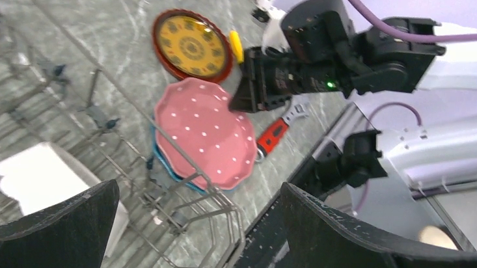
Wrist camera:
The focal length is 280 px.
Does shifting the gripper rightward move it toward the dish rack at x=16, y=101? Answer yes or no.

no

Which way, left or right, should the dish rack at x=16, y=101 be dragged across the image to reach the pink scalloped plate at x=211, y=132?

right

